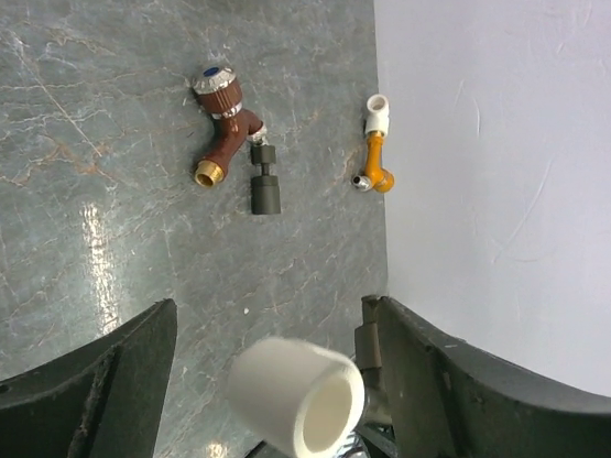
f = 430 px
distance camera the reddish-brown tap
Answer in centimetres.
Roughly 35.9 cm.

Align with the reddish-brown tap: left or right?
My answer: left.

